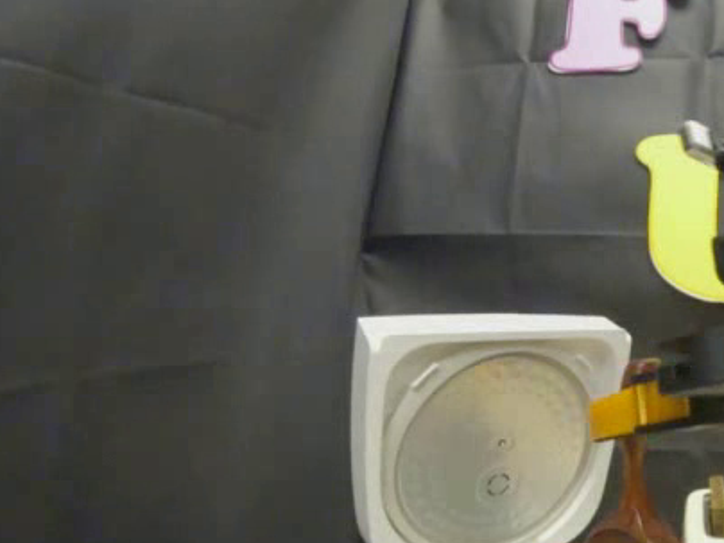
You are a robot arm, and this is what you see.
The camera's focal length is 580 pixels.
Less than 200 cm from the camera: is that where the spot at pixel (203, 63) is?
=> yep
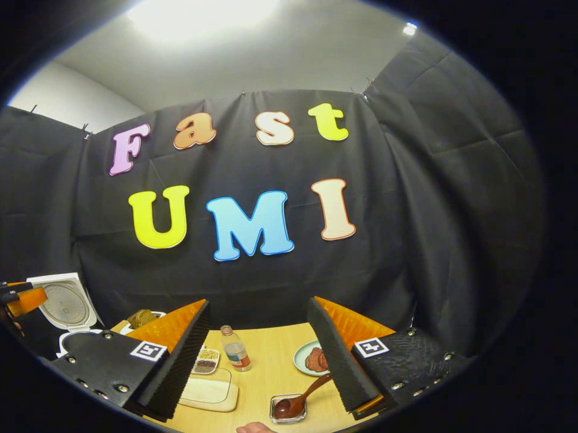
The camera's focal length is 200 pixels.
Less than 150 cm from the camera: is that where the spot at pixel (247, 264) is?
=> yep
